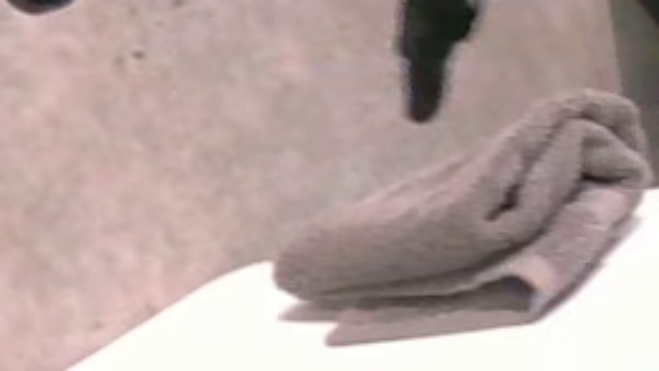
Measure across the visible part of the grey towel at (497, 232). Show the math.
Actual size ≈ 20.9 cm
Edge pixels: (340, 315), (646, 154)
Size in the image = √((646 - 340)² + (315 - 154)²) = 346 px
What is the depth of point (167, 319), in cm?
81.1
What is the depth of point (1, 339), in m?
0.735
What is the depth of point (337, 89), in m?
1.073
